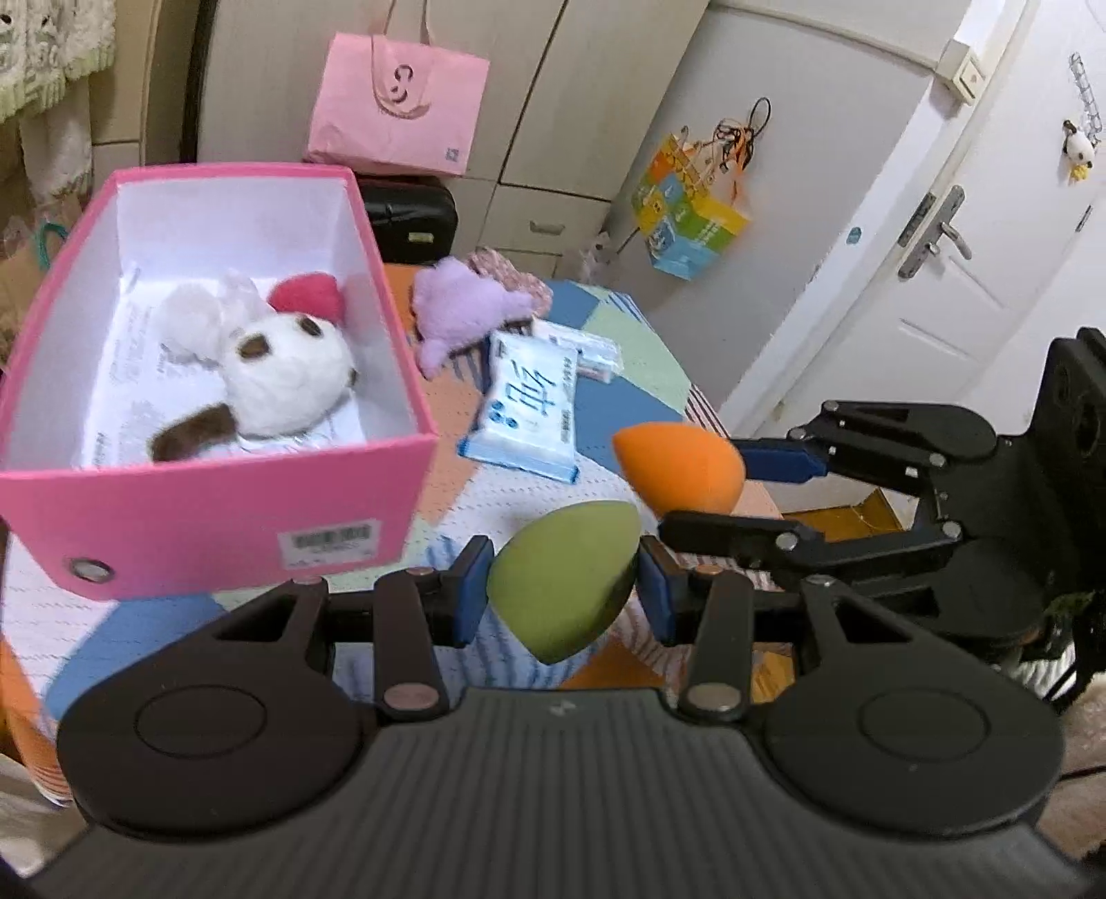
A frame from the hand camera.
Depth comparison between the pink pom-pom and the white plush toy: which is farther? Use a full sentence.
As for the pink pom-pom and the white plush toy, the farther away is the pink pom-pom.

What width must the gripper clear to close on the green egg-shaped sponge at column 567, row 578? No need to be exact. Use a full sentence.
A gripper closing on the green egg-shaped sponge at column 567, row 578 needs an opening of about 0.04 m.

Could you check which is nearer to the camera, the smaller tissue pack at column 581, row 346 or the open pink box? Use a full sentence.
Of the open pink box and the smaller tissue pack at column 581, row 346, the one nearer the lens is the open pink box.

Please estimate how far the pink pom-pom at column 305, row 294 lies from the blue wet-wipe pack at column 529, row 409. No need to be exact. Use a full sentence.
Measured point to point, the pink pom-pom and the blue wet-wipe pack at column 529, row 409 are 0.19 m apart.

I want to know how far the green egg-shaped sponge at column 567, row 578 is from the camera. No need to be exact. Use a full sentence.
Judging by eye, the green egg-shaped sponge at column 567, row 578 is 0.13 m from the camera.

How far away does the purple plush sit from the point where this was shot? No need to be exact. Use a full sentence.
The purple plush sits 0.39 m from the camera.

